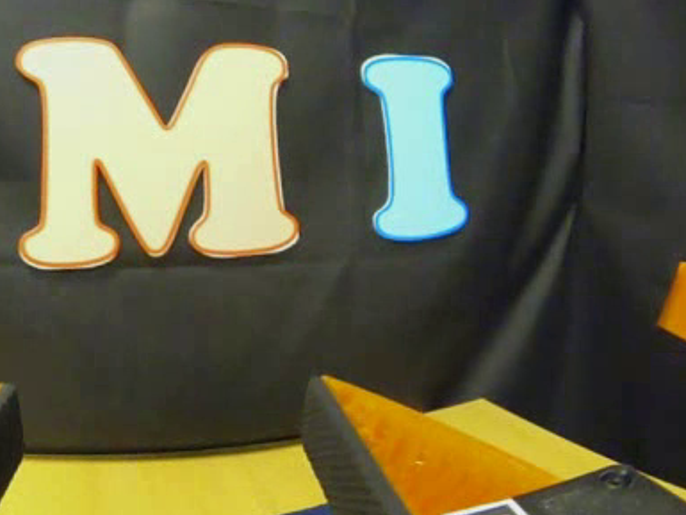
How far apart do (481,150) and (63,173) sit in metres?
0.45

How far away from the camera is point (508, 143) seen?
0.65 meters

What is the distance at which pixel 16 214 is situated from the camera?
15.58 inches

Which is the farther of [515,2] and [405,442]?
[515,2]

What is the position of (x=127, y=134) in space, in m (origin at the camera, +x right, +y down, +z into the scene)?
(-0.172, -0.111, 0.423)

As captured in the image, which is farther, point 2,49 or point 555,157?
point 555,157

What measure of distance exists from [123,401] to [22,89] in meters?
0.33

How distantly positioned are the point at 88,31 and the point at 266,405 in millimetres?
434

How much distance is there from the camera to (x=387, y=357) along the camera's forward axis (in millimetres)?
629

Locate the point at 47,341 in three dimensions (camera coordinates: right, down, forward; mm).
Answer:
(-241, 90, 432)

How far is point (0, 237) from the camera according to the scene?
39.2 centimetres

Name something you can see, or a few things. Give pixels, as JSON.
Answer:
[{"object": "table", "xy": [168, 496]}]

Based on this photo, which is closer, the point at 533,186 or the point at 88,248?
the point at 88,248

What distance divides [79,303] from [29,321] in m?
0.05

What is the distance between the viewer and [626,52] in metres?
0.63

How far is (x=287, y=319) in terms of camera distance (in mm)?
547

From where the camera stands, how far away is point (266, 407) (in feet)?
1.84

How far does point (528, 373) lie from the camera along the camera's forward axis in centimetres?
75.6
